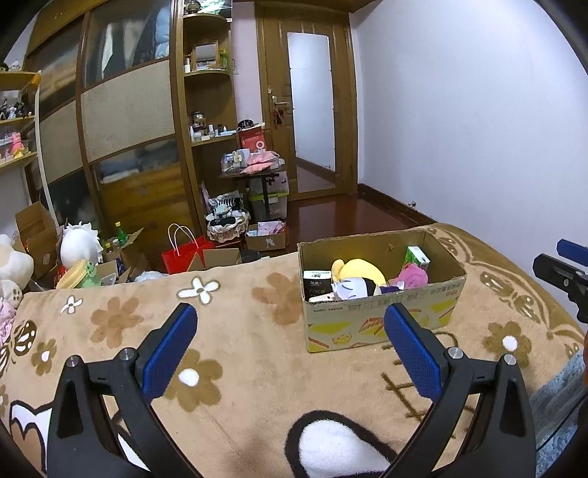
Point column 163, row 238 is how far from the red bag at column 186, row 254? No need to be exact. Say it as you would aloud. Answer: Sixty-four centimetres
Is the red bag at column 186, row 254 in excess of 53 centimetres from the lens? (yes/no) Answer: Yes
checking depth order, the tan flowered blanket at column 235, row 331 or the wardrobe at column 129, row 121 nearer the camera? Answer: The tan flowered blanket
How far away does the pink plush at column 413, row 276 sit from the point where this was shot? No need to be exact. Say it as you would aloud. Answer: Thirty-one centimetres
